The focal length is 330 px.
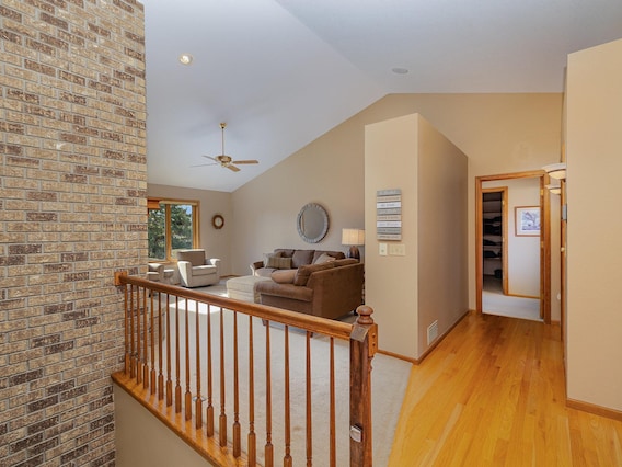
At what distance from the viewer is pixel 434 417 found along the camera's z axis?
7.67 ft

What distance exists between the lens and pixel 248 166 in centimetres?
776

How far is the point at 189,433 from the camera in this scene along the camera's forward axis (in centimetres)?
183

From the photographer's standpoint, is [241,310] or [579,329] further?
[579,329]

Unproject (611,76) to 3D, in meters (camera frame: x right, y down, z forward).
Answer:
(2.00, -1.05, 2.28)

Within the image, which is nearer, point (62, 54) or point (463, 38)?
point (62, 54)

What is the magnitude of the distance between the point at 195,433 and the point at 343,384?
1326mm

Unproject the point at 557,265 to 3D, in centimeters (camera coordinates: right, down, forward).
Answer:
(321, 42, 445)

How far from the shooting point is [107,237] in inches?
94.4

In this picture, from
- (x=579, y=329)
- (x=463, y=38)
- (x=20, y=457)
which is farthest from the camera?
(x=463, y=38)

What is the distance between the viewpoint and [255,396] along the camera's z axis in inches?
99.0

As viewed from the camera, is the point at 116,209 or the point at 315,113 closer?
the point at 116,209

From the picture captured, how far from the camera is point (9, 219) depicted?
1939mm

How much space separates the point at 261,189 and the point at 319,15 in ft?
17.4

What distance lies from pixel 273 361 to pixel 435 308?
1842mm

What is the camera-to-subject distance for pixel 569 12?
243cm

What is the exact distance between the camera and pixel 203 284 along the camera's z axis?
7262 millimetres

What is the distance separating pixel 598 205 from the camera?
233cm

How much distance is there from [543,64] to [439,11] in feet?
5.06

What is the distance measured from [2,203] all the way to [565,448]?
3.66 m

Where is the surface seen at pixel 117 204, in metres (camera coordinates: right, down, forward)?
(-1.47, -0.22, 2.45)

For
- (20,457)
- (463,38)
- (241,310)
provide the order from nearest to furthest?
1. (241,310)
2. (20,457)
3. (463,38)

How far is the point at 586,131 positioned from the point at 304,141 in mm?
5462
